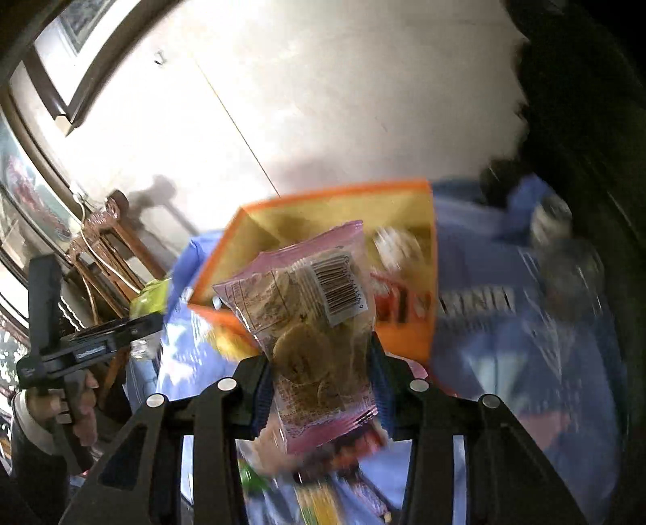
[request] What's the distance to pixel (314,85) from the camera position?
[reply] around 29.3cm
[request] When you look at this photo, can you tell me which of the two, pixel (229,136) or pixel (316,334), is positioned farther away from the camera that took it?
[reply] pixel (229,136)
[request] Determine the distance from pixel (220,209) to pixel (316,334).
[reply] around 53.1cm
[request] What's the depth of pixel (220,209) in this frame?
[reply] around 53.5cm
